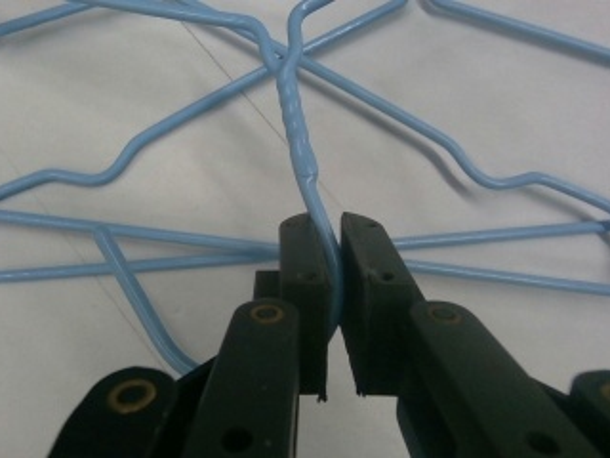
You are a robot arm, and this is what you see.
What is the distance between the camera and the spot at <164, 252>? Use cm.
16.2 centimetres
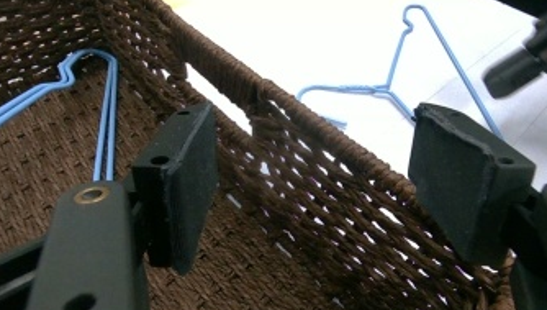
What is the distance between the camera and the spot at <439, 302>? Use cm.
15.4 centimetres
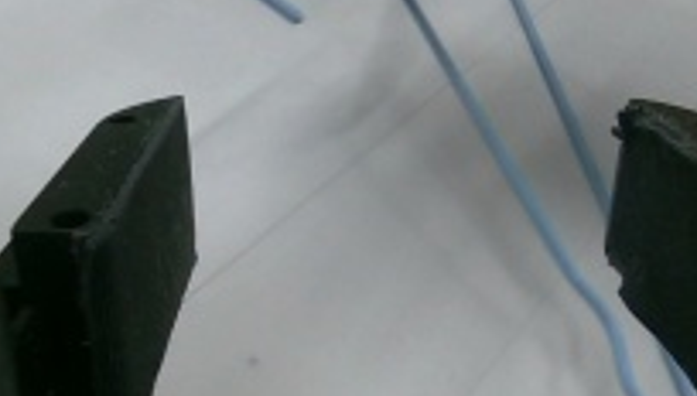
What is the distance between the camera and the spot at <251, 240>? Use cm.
27.0 centimetres
